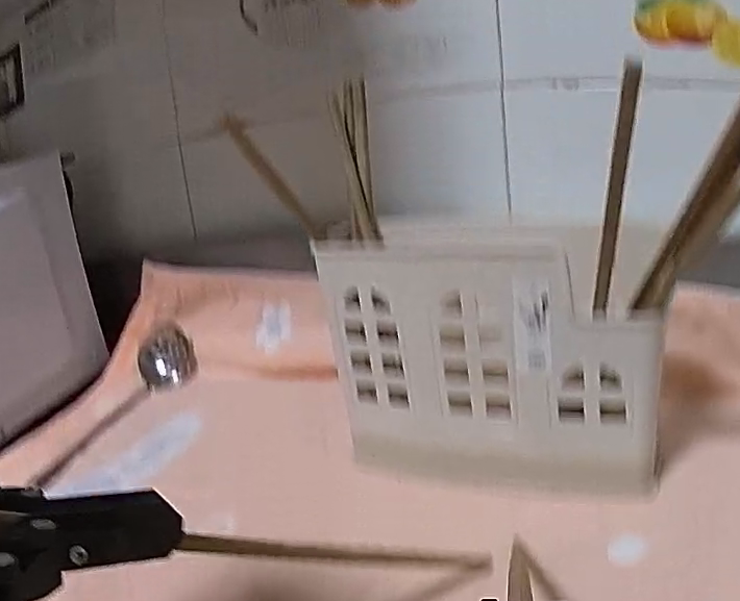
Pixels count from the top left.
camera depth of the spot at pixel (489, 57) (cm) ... 46
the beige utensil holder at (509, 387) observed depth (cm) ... 33
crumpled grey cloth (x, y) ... Not in frame
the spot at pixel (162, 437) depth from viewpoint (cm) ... 50
